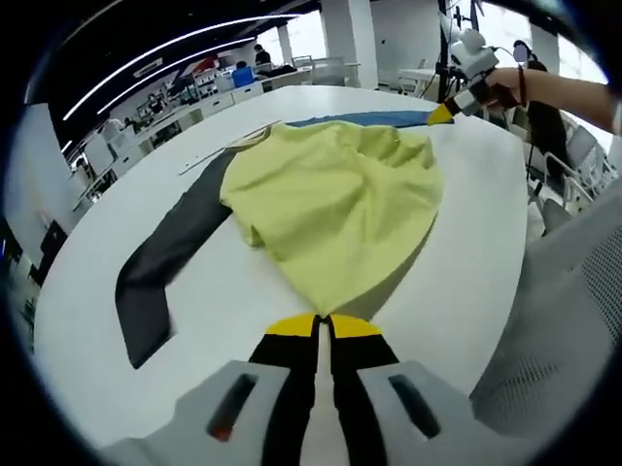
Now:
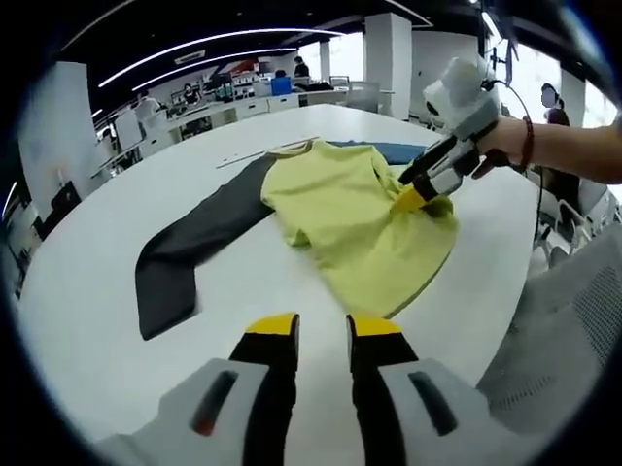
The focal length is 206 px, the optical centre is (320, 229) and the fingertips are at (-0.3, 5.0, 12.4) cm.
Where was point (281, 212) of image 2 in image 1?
[238, 211]
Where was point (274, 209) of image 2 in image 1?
[232, 209]
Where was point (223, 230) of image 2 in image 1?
[186, 242]
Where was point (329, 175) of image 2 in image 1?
[290, 159]
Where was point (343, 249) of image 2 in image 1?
[303, 240]
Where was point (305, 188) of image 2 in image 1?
[264, 179]
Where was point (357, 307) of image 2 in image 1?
[325, 303]
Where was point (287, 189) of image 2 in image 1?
[245, 184]
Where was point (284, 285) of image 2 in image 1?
[246, 292]
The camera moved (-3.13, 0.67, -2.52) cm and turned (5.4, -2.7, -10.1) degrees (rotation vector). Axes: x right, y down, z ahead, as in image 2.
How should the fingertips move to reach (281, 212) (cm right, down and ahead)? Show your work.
Same point in image 1: (238, 211)
Lens distortion: too large to triangulate
Depth by eye ~ 26.3 cm
Right of the camera = (x - centre x) * depth / focal length = (281 - 320) * 26.3 / 206 = -5.0 cm
Down from the camera = (y - centre y) * depth / focal length = (212 - 229) * 26.3 / 206 = -2.2 cm
Offset = (right, down, depth) - fingertips = (-5.0, -2.2, 26.3) - (-0.3, 5.0, 12.4) = (-4.7, -7.2, 13.9) cm
If I closed now, would that point be between the fingertips? no
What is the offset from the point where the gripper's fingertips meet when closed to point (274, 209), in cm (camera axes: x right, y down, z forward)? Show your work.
Same point in image 1: (232, 209)
Lens distortion: too large to triangulate
Depth by eye ~ 27.8 cm
Right of the camera = (x - centre x) * depth / focal length = (274 - 320) * 27.8 / 206 = -6.2 cm
Down from the camera = (y - centre y) * depth / focal length = (209 - 229) * 27.8 / 206 = -2.7 cm
Offset = (right, down, depth) - fingertips = (-6.2, -2.7, 27.8) - (-0.3, 5.0, 12.4) = (-5.9, -7.7, 15.4) cm
If I closed now, would that point be between the fingertips? no
